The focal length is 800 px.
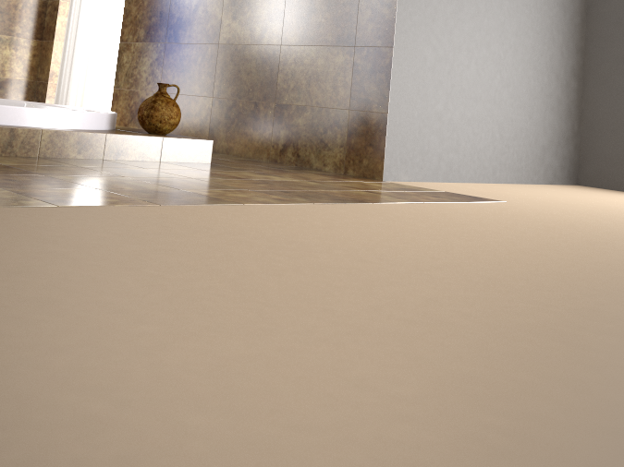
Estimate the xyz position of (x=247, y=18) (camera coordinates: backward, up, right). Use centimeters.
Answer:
(-499, 135, -41)

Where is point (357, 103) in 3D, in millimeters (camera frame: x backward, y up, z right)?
(-4422, 700, 254)

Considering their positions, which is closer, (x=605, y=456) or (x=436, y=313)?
(x=605, y=456)

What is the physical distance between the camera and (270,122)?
4.88 metres

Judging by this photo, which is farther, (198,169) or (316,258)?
(198,169)

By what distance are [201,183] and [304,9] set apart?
75.4 inches

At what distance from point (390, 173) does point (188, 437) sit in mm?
3639

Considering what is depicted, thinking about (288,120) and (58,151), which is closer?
(58,151)

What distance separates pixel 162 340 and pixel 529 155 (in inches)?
186

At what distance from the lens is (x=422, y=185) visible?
14.4 feet

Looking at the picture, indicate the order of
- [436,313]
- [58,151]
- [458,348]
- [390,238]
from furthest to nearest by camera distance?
[58,151] → [390,238] → [436,313] → [458,348]

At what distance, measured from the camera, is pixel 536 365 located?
1189 mm

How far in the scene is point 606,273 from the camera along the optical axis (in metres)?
2.06

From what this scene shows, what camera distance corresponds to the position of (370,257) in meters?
1.90

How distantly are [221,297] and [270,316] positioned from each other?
0.12 metres

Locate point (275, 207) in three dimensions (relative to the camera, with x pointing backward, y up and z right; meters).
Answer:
(-2.66, 0.08, -0.12)

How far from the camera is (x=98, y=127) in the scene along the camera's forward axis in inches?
157

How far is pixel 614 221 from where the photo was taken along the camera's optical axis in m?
3.49

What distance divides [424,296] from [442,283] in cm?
15

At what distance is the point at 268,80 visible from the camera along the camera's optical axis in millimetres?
4881

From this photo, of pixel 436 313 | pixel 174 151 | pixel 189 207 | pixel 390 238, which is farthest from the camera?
pixel 174 151

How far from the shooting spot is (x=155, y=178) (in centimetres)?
314

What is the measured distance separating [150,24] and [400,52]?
2253 mm
